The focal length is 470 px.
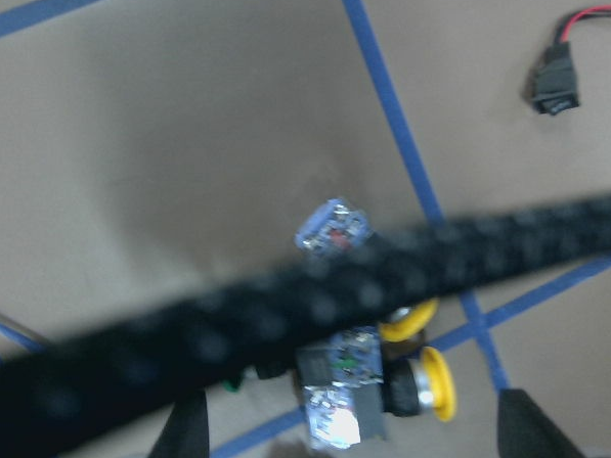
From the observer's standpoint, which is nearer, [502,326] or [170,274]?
[170,274]

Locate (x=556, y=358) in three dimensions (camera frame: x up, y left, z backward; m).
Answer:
(-0.080, -0.154, -0.290)

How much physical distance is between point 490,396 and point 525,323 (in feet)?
0.16

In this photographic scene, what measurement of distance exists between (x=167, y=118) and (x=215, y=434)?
0.17 m

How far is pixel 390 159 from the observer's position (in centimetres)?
26.1

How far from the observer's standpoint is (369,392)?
24.2 centimetres

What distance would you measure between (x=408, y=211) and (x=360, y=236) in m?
0.05

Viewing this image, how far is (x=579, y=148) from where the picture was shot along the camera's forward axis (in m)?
0.28

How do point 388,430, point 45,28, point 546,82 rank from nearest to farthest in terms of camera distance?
point 45,28
point 546,82
point 388,430

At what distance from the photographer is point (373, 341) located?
0.738ft

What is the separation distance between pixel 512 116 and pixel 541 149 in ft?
0.09

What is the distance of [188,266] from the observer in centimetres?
24.9

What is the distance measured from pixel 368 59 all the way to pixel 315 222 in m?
0.09

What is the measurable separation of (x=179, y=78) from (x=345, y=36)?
8.9 cm

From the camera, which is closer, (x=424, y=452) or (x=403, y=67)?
(x=403, y=67)

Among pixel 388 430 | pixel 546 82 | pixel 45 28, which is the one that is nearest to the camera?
pixel 45 28

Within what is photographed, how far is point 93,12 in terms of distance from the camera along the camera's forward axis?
22.9cm

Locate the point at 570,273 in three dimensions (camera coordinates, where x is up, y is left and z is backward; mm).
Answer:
(-27, -161, -286)

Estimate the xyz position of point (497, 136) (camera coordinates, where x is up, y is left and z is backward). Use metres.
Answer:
(0.053, -0.110, -0.270)

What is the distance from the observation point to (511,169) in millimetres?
273

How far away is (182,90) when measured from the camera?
240 mm

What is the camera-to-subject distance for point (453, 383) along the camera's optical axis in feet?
0.93

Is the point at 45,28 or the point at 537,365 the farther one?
the point at 537,365
